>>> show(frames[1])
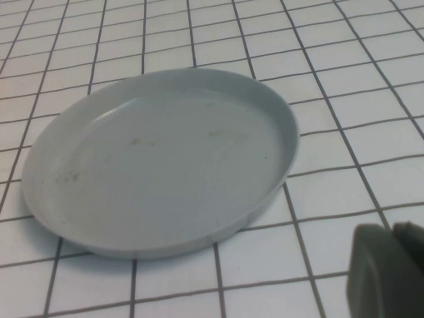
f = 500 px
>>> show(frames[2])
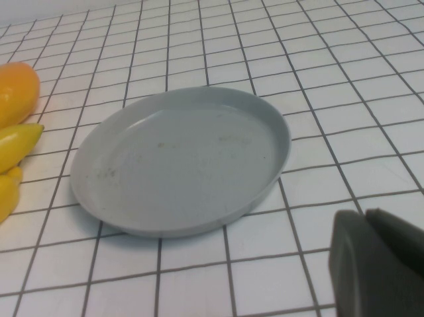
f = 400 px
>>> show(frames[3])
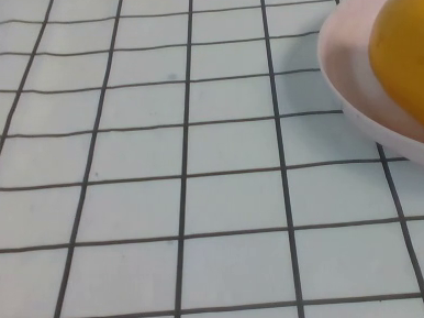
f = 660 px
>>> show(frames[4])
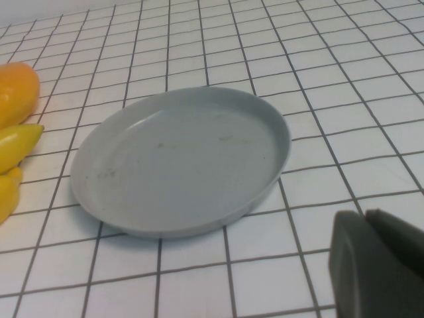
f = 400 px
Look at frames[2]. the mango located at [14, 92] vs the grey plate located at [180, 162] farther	the mango
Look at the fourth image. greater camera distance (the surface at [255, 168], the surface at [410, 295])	the surface at [255, 168]
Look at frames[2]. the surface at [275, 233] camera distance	28.6 centimeters
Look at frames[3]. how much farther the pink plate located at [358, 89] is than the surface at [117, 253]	5.9 centimeters
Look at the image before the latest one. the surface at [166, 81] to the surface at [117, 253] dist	12.9 centimeters
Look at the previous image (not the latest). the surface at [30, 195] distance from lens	32.9 centimeters
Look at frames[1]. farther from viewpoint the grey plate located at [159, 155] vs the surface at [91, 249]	the grey plate located at [159, 155]
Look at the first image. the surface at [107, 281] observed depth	28.7 centimeters
